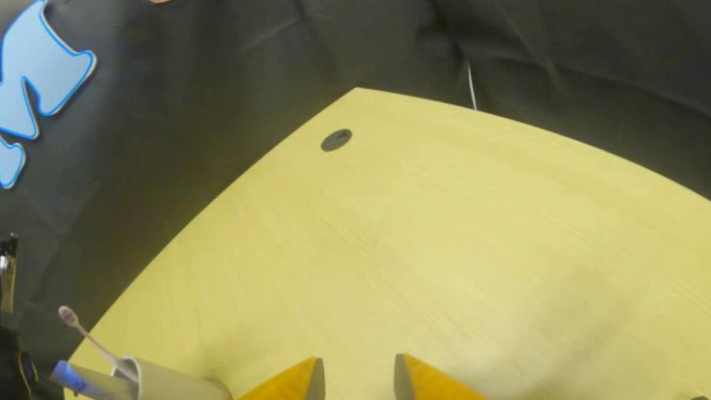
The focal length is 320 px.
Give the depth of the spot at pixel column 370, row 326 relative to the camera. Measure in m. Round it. I'd estimate 0.25 m.
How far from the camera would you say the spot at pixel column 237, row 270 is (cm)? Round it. Looks like 39 cm.
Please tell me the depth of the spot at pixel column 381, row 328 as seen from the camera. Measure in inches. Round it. About 10 in.
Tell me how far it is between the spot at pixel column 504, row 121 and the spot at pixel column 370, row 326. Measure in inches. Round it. Roughly 13 in in a straight line.
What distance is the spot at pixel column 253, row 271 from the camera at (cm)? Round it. 37 cm.
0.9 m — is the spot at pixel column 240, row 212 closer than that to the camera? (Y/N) Y
